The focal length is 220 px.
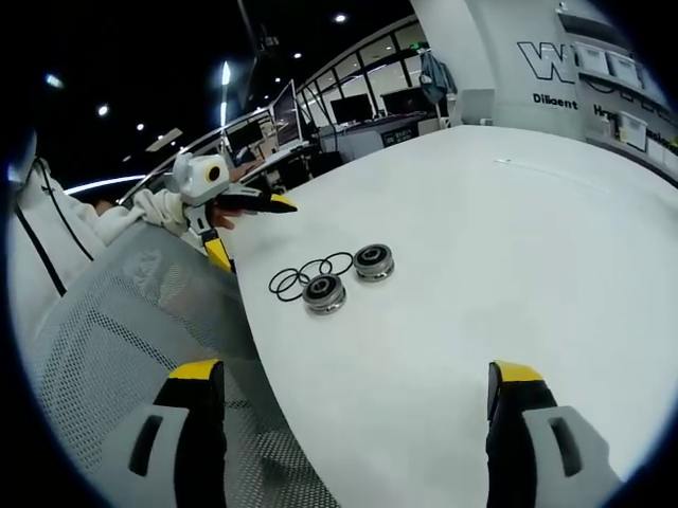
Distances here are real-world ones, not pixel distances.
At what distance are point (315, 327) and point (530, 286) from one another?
205 mm

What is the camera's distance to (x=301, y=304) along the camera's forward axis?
9.19 inches

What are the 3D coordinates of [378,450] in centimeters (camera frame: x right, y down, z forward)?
(1.9, 11.8, 10.0)

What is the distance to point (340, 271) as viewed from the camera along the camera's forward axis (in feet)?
0.849

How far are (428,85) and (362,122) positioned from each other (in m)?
0.872

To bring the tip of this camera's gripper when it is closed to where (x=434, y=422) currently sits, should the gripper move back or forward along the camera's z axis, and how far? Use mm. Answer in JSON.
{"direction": "back", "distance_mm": 21}

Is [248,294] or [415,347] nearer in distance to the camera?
[415,347]

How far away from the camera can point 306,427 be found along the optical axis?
125 millimetres

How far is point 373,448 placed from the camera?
0.102 metres

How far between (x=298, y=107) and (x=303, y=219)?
18.61 inches

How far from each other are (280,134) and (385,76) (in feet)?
9.860

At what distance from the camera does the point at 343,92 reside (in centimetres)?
319.8

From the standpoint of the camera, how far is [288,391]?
6.03 inches

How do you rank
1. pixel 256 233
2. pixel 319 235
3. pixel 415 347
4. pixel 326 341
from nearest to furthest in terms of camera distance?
pixel 415 347 < pixel 326 341 < pixel 319 235 < pixel 256 233

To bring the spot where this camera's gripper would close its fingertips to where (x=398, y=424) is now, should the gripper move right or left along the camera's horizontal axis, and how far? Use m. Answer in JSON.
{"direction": "right", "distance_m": 0.028}

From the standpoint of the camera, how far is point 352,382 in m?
0.147

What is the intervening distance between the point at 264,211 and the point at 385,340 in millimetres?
265

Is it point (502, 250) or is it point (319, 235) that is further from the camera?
point (319, 235)

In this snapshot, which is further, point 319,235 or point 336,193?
point 336,193

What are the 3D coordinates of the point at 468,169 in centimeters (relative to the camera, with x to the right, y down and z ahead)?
(25.3, -19.0, 39.6)

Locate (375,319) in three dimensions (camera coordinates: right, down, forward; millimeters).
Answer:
(23, 51, 189)

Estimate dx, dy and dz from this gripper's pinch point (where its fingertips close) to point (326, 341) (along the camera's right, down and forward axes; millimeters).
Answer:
(-23, 9, 60)

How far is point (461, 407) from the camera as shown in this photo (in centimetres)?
10.5

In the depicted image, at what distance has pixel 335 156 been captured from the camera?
6.981 feet

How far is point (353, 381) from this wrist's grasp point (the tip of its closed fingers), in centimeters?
3.5

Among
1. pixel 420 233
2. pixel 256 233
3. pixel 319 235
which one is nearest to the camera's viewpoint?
pixel 420 233

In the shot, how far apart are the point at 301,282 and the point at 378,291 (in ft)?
0.325
